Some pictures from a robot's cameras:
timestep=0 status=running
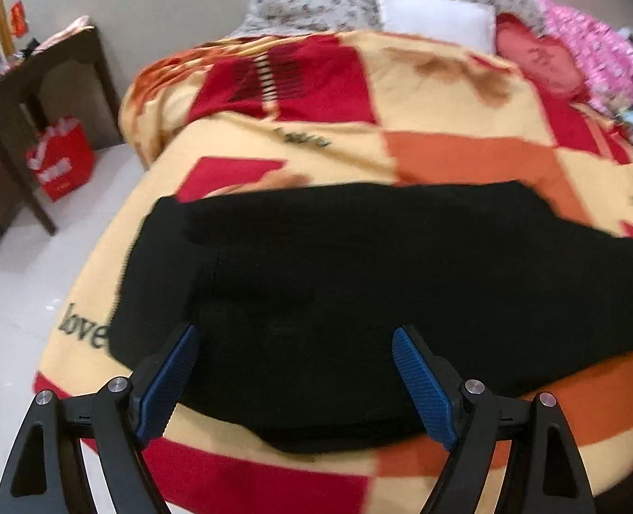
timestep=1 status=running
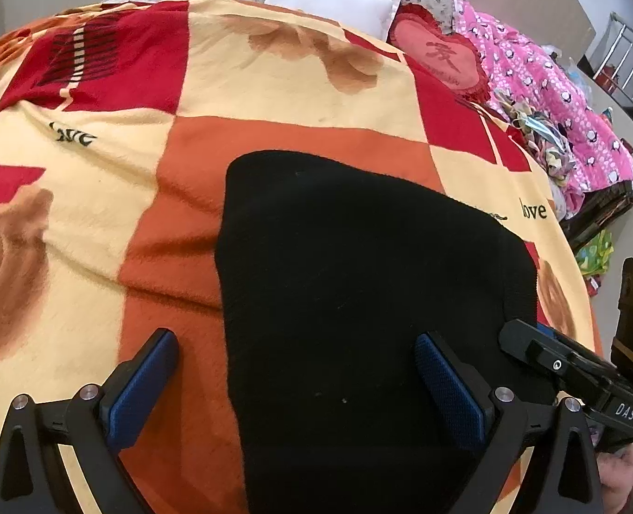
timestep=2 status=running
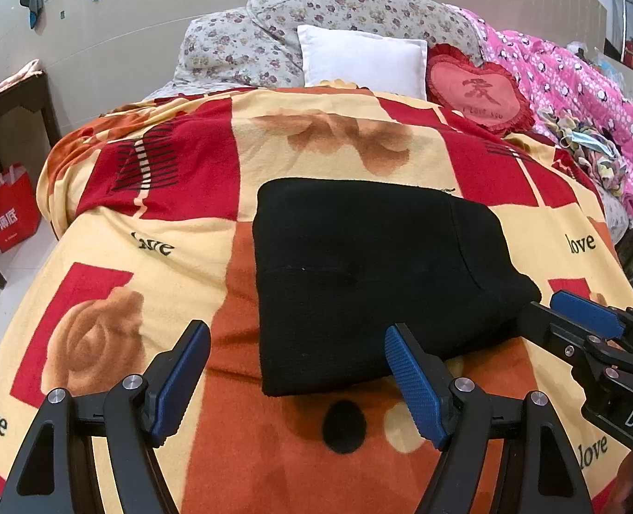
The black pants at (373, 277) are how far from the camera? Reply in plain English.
It's about 0.173 m away.
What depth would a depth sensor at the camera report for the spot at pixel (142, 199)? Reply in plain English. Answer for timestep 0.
0.218 m or so.
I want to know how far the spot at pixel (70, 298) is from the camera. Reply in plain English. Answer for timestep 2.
About 0.187 m.
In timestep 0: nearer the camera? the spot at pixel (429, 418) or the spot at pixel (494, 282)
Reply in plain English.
Closer: the spot at pixel (429, 418)
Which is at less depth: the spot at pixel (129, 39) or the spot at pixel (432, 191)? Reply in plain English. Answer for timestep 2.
The closer one is the spot at pixel (432, 191).
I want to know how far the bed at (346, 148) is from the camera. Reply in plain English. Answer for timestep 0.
0.239 m.
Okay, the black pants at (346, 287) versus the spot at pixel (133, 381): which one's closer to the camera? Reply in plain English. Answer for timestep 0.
the spot at pixel (133, 381)
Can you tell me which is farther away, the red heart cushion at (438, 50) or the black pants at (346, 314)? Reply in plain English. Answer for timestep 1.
It's the red heart cushion.
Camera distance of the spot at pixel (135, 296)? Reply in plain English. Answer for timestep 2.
Roughly 0.195 m from the viewpoint.
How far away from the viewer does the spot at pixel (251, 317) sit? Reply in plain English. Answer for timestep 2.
It's about 0.195 m away.
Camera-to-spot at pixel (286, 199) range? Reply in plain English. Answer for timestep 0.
It's about 0.162 m away.
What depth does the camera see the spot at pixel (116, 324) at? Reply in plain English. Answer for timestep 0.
0.125 m from the camera.
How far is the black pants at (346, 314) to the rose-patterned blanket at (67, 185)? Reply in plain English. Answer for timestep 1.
~0.174 m
